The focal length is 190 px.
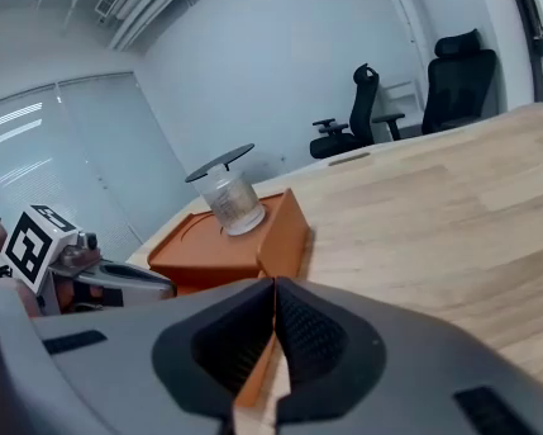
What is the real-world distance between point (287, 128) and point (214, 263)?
80.91 inches

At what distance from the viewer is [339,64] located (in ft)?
4.666

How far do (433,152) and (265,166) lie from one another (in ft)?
7.058

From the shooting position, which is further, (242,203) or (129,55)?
(129,55)

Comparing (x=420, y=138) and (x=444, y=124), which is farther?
(x=444, y=124)

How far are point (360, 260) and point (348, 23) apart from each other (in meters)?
2.145

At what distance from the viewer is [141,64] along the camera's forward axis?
1.839 m

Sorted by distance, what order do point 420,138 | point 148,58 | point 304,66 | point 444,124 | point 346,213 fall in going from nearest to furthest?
point 346,213
point 420,138
point 444,124
point 304,66
point 148,58

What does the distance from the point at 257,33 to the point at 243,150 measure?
1297 millimetres

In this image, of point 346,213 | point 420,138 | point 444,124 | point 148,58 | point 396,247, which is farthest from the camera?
point 148,58

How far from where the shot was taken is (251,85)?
5.873ft

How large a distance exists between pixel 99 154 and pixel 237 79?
175.3 cm

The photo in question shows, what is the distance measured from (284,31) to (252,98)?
0.802 meters

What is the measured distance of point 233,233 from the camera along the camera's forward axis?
27.2 cm

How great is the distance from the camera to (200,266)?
24.3 cm

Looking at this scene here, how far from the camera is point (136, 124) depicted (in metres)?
1.933

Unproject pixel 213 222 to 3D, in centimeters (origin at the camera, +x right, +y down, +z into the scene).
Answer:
(-10.7, 1.1, 34.9)

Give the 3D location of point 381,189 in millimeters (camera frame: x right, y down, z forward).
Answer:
(203, -46, 321)

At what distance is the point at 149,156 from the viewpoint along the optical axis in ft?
6.940

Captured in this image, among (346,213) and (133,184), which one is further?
(133,184)

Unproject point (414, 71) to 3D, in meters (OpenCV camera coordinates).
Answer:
(1.378, -1.317, 1.220)

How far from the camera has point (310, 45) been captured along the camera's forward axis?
138.5cm

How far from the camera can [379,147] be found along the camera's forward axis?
0.471 metres
